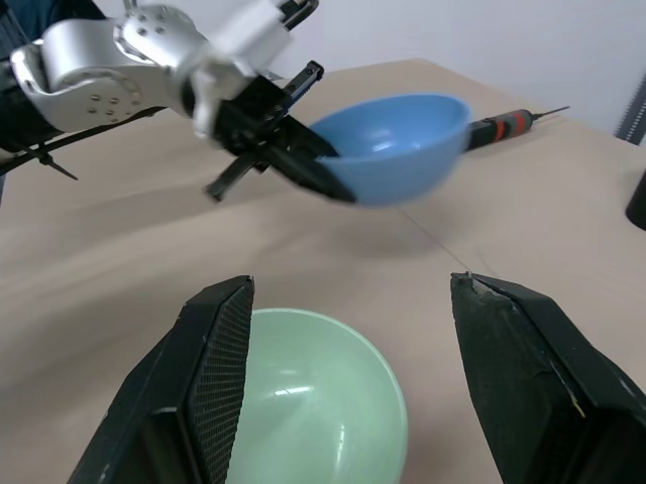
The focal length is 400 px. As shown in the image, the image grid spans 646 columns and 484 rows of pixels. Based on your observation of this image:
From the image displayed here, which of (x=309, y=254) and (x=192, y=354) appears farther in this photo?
(x=309, y=254)

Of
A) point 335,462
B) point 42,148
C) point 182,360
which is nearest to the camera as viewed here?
point 182,360

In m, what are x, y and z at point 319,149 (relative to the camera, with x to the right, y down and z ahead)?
(0.001, -0.065, 0.280)

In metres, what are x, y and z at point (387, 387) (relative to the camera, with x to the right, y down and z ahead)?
(0.038, 0.080, 0.219)

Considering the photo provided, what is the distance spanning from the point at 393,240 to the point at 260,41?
214 millimetres

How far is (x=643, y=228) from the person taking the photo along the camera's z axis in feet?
1.319

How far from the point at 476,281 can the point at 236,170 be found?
0.759ft

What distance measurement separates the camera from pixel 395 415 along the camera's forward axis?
0.208 metres

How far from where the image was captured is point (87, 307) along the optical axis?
322 mm

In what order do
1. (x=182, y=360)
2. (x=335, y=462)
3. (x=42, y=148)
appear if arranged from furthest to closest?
(x=42, y=148)
(x=335, y=462)
(x=182, y=360)

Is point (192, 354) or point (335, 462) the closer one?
point (192, 354)

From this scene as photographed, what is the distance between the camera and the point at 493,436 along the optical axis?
0.076 m

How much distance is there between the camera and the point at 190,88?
0.270m

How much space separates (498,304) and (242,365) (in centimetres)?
5.5

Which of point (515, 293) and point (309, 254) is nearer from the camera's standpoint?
point (515, 293)

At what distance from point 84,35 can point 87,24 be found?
1.1 centimetres

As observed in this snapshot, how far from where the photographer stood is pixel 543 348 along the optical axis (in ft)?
0.208

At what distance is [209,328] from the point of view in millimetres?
70

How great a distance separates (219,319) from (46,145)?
0.328 metres

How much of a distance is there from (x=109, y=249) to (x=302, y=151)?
0.222m

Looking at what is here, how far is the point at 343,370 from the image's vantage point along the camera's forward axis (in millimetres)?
245

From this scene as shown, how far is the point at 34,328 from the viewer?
30.5 cm

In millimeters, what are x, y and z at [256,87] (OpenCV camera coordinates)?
(-40, -101, 260)
